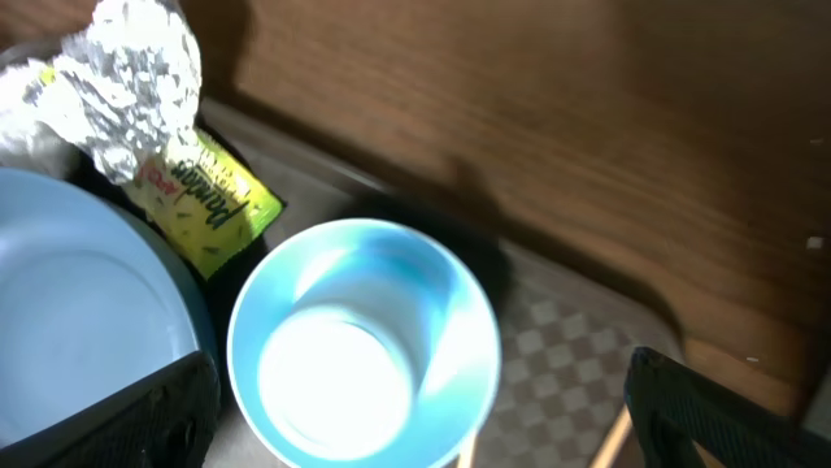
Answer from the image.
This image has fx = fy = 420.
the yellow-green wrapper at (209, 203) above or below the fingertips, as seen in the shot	above
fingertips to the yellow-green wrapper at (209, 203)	177 mm
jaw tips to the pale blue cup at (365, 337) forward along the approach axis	44 mm
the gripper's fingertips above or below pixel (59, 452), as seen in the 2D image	above
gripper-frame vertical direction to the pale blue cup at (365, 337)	down
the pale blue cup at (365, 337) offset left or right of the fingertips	left by 16 mm
